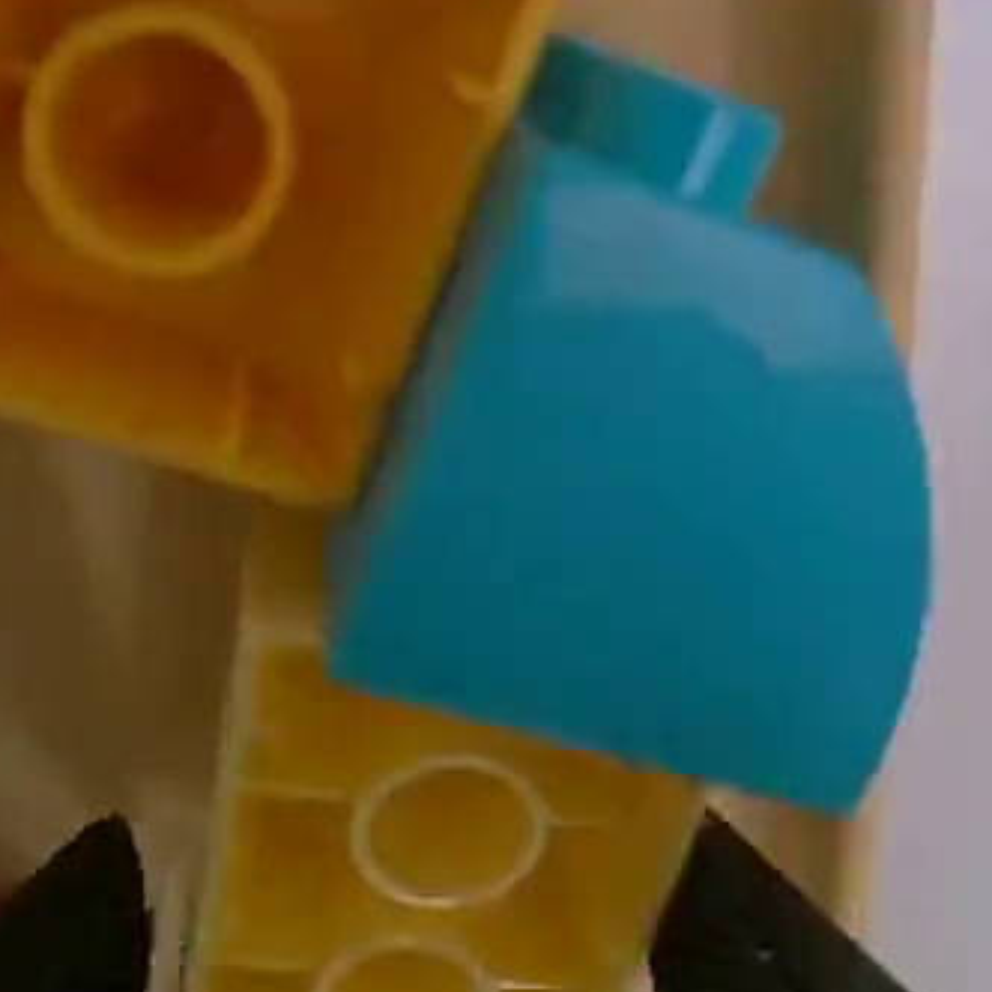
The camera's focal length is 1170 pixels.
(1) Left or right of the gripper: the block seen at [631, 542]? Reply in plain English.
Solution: That's right.
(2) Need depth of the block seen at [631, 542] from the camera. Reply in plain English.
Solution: About 0.059 m from the camera.
